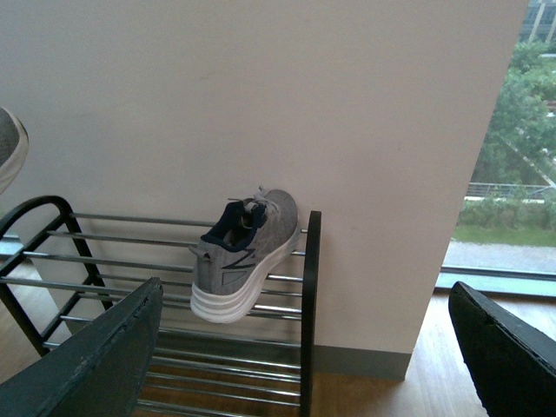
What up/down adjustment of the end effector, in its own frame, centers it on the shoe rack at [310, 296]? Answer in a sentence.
You'd move 24.4 cm down.
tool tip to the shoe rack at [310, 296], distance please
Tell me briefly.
roughly 35.2 cm
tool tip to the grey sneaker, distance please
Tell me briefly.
roughly 34.7 cm
